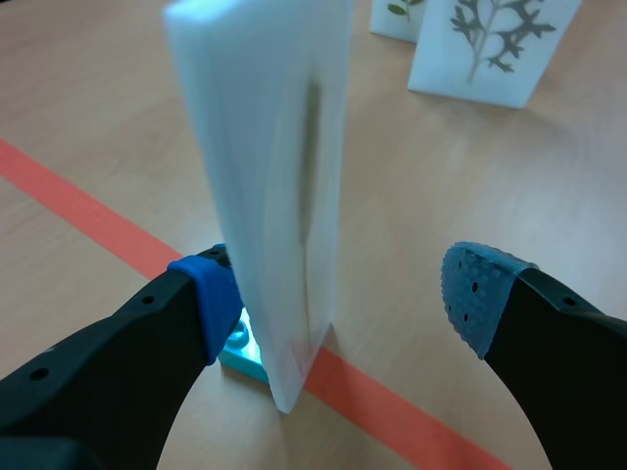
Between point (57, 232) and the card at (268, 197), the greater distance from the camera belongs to point (57, 232).
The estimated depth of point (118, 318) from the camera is 0.082 meters.
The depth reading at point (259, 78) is 0.061 meters.
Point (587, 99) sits 0.296 meters from the camera.
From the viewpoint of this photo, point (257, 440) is 0.146 meters away.
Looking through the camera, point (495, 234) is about 0.211 meters away.
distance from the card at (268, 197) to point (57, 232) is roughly 0.180 meters
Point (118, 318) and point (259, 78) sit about 0.058 meters from each other.
